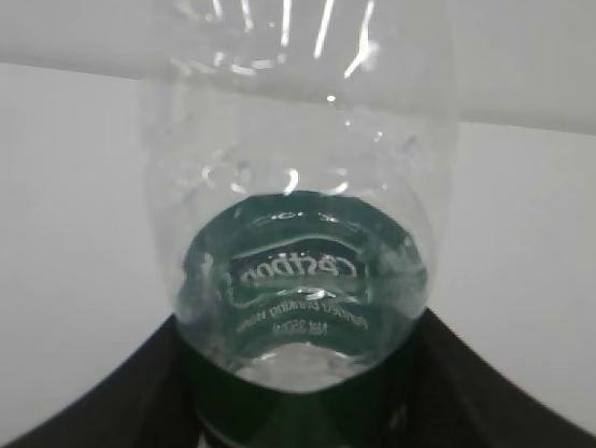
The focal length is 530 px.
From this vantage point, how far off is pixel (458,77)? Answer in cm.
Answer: 38.7 centimetres.
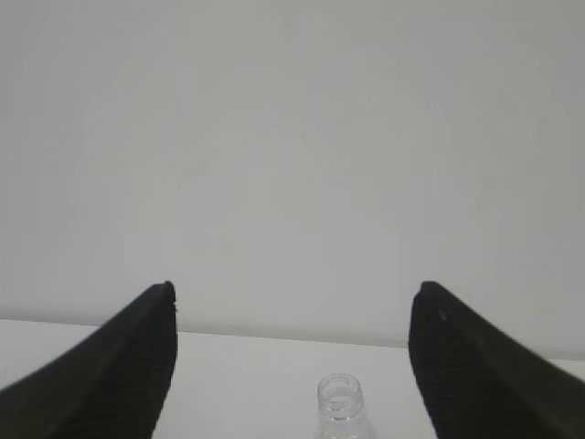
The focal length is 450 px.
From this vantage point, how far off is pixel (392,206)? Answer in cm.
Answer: 52.6 centimetres.
